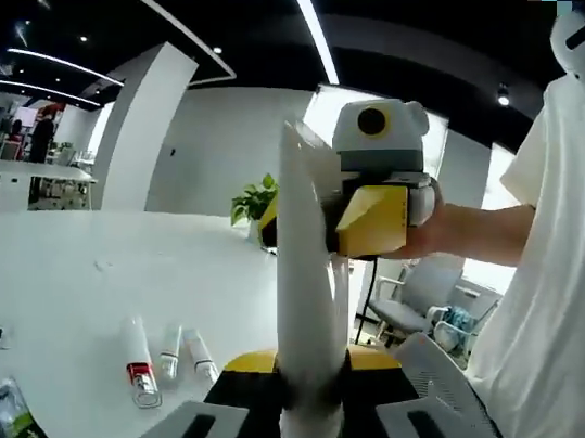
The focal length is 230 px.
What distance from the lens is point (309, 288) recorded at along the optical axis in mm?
75

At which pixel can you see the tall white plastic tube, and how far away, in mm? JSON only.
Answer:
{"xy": [308, 326], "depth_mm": 74}

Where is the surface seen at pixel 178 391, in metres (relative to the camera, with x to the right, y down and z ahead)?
(-0.153, 0.215, 0.205)

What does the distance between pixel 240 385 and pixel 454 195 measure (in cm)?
293.4

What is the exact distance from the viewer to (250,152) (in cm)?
283.2

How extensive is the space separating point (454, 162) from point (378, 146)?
289.8 cm

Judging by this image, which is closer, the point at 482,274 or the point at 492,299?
the point at 492,299

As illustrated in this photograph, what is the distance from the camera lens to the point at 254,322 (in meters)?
0.449

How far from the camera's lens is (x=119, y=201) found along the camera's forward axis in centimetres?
214.5

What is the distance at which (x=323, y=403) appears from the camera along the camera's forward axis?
0.070 m

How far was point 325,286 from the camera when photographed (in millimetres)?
75

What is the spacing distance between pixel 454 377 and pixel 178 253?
2.532 feet

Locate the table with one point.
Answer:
[70, 283]

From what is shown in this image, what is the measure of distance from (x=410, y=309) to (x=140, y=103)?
11.190 feet

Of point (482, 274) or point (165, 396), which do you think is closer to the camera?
point (165, 396)

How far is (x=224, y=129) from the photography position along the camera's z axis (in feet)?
9.669

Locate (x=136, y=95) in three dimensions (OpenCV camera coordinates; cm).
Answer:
(-173.5, -140.4, 182.3)

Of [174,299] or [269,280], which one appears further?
[269,280]

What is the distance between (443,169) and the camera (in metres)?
2.287
